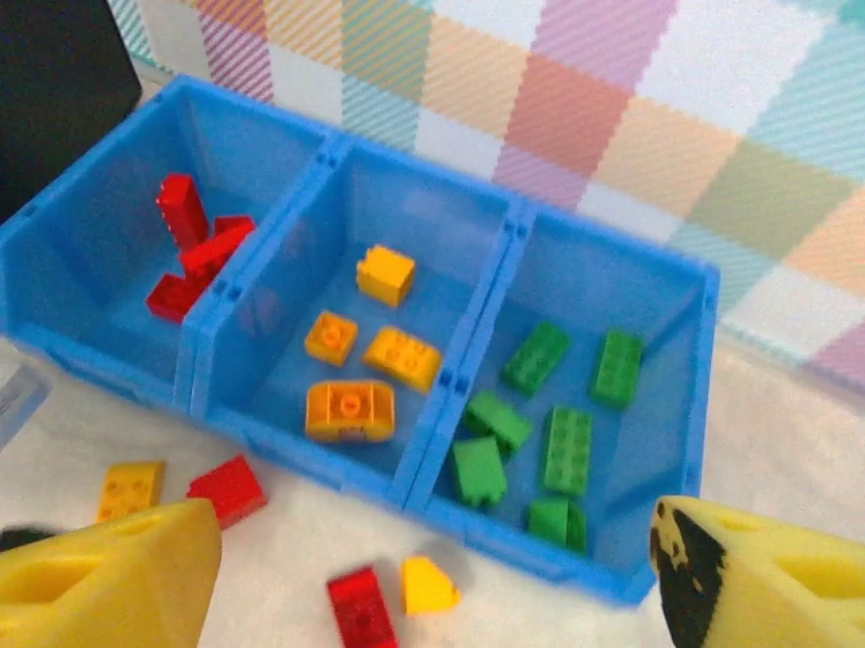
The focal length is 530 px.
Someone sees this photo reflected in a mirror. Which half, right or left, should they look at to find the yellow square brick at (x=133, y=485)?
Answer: right
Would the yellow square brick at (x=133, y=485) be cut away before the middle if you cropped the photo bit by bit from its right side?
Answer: no
